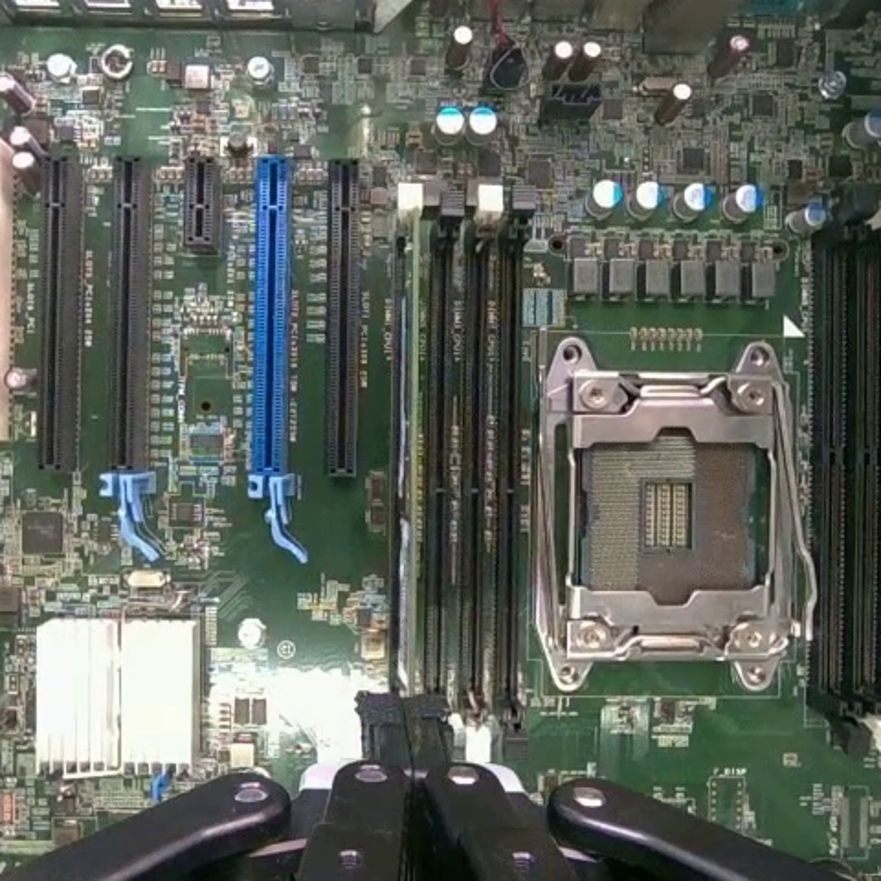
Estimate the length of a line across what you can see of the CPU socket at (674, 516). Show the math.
Physical span ≈ 8.3 cm
Endpoints: (674, 373), (674, 659)
Span in pixels = 659 - 373 = 286 px
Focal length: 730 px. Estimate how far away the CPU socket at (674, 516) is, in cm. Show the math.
Depth = focal length · physical span / span in pixels = 730 · 8.3 / 286 = 21.2 cm
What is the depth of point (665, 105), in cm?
20.8
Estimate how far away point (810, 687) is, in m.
0.21
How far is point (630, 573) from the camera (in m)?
0.21
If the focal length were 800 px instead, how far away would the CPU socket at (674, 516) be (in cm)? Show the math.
Depth = focal length · physical span / span in pixels = 800 · 8.3 / 286 = 23.2 cm
